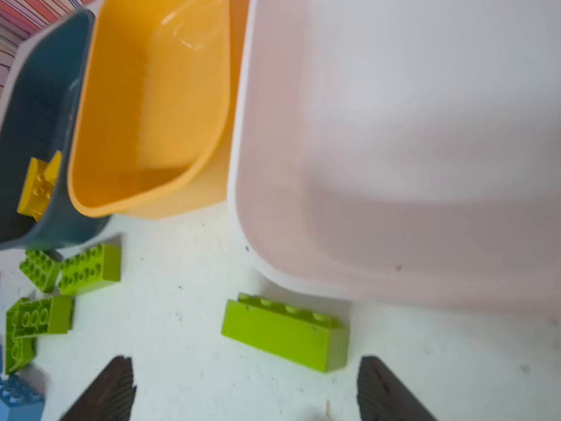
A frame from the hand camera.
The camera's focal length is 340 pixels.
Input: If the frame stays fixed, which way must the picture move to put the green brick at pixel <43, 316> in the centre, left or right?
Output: right
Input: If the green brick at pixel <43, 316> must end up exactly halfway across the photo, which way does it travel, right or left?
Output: right
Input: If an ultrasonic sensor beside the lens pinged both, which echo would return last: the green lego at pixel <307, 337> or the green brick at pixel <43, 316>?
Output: the green brick
